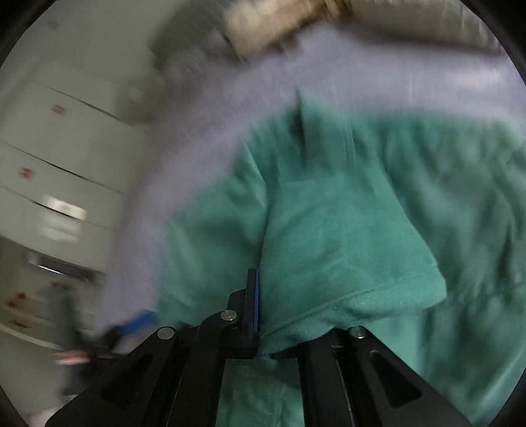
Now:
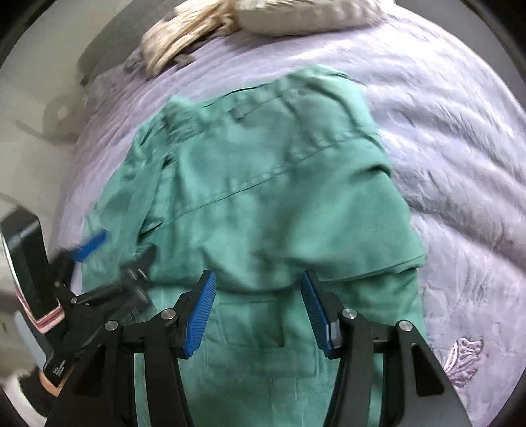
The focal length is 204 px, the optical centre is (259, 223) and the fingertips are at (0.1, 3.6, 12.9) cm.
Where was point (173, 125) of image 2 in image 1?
[316, 139]
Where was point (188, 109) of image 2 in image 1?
[337, 121]
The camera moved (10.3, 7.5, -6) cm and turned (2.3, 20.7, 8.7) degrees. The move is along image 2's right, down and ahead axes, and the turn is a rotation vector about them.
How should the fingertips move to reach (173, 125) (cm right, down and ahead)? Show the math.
Same point in image 1: (316, 139)
Lens distortion: too large to triangulate
Depth ~ 25.3 cm
Right of the camera ~ -12.6 cm
Down from the camera ~ -14.3 cm
Offset = (right, down, depth) - fingertips = (-12.6, -14.3, 25.3) - (0.1, 3.6, 12.9) = (-12.7, -17.9, 12.4) cm
Would closing now pinch that exact spot? no
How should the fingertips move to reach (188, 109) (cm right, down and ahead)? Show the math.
Same point in image 1: (337, 121)
Lens distortion: too large to triangulate
Depth ~ 25.4 cm
Right of the camera ~ -10.6 cm
Down from the camera ~ -16.9 cm
Offset = (right, down, depth) - fingertips = (-10.6, -16.9, 25.4) - (0.1, 3.6, 12.9) = (-10.7, -20.5, 12.5) cm
Would closing now pinch that exact spot? no
